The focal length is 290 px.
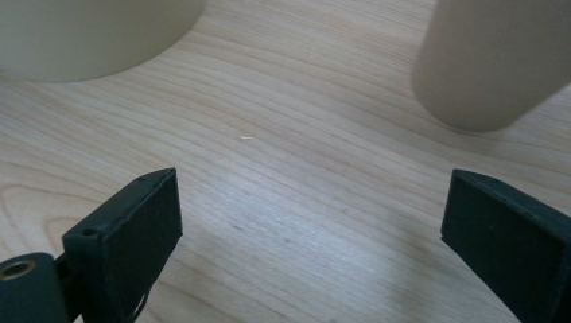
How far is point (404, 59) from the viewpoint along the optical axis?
0.507 feet

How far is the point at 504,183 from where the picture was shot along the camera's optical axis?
74mm

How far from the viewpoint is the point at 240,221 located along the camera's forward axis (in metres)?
0.116

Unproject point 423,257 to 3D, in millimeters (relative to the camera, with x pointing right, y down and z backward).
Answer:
(51, 36, -108)

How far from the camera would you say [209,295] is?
4.08 inches

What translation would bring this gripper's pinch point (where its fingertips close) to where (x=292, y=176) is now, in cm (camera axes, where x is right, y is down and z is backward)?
(-0.5, 0.0, -1.1)

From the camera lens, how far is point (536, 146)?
0.129 m

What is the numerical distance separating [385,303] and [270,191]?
0.059 meters

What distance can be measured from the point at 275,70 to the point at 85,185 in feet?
0.337

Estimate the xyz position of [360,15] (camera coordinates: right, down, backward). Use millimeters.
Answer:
(45, -87, -173)

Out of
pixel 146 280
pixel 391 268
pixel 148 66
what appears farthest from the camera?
pixel 148 66

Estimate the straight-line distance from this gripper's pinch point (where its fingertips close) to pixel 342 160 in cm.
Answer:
2.3

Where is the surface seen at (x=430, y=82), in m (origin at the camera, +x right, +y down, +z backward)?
(0.065, -0.035, -0.129)

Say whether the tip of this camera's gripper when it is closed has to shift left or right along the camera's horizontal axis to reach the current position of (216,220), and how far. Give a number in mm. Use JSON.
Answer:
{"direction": "left", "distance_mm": 36}

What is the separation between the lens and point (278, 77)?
15.0 centimetres

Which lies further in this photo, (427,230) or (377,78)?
(377,78)

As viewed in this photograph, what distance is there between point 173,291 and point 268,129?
0.076 meters

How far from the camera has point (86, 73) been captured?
14.8 centimetres

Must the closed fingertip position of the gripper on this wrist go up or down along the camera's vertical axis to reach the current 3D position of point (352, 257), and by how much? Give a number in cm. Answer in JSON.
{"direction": "down", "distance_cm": 2.9}

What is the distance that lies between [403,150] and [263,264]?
0.252ft

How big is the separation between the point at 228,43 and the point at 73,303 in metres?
0.143

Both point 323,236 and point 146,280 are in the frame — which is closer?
point 146,280

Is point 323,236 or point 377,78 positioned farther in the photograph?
point 377,78

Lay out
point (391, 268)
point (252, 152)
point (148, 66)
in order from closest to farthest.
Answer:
point (391, 268)
point (252, 152)
point (148, 66)

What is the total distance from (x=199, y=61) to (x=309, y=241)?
111 millimetres

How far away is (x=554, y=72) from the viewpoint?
96 mm

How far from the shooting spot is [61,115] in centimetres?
14.2
